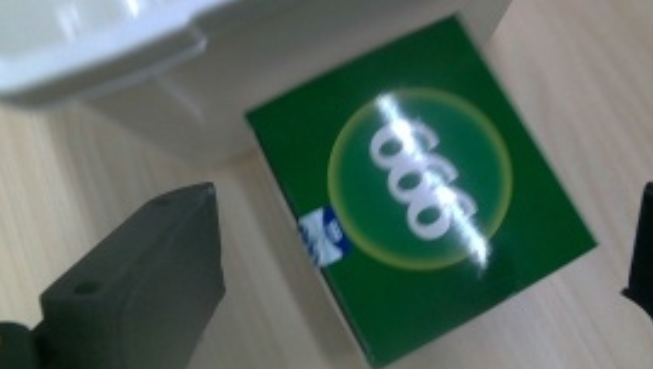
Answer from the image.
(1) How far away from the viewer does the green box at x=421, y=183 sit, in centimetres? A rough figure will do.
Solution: 15
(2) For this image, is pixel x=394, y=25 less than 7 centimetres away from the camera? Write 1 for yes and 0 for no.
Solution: 0
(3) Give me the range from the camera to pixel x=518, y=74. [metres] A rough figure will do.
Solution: 0.22
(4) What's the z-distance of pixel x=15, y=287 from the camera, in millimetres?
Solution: 232
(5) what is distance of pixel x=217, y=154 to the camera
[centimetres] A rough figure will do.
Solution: 21
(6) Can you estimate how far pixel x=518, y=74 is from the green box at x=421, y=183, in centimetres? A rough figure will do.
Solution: 11
